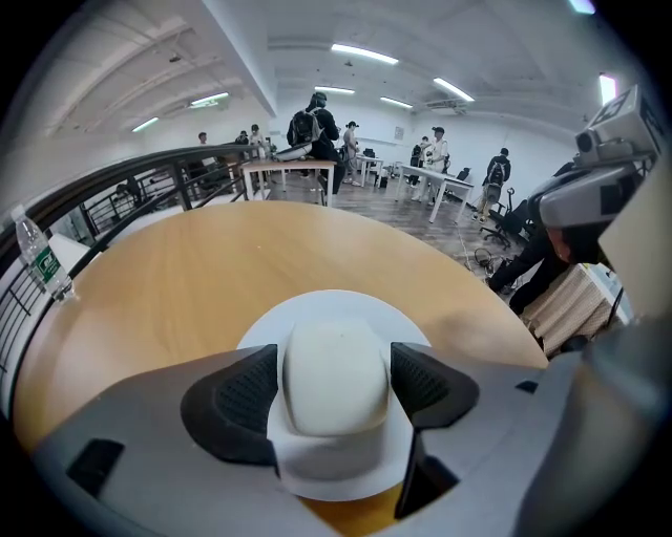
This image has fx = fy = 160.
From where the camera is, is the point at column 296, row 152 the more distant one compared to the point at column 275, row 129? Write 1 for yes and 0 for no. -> 0
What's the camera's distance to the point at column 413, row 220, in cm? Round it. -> About 241 cm.
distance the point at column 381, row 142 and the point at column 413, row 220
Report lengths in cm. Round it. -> About 479 cm.
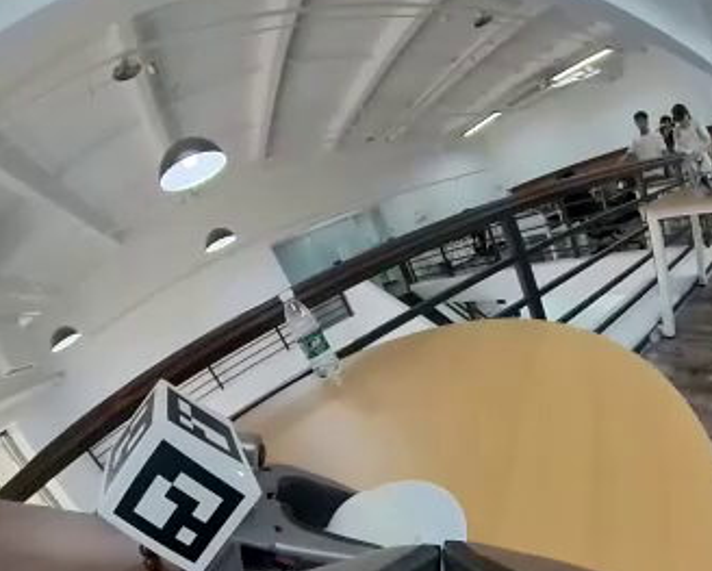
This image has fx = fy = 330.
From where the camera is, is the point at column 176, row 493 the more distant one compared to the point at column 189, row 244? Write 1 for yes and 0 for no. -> 0
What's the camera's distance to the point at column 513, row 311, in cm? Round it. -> About 122 cm.
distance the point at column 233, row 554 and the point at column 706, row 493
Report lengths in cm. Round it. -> About 31 cm.
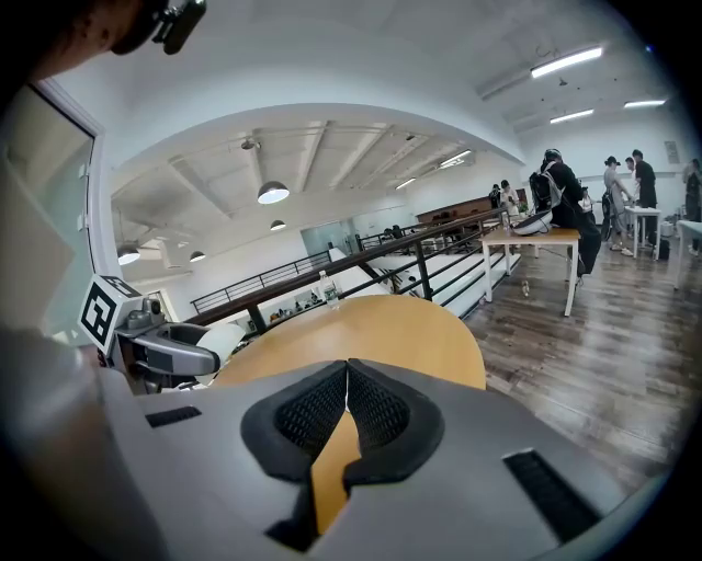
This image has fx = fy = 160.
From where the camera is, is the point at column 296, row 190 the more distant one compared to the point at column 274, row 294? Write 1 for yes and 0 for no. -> 1
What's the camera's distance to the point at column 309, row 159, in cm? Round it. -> About 410 cm.
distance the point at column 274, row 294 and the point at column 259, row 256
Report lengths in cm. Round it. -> About 610 cm.
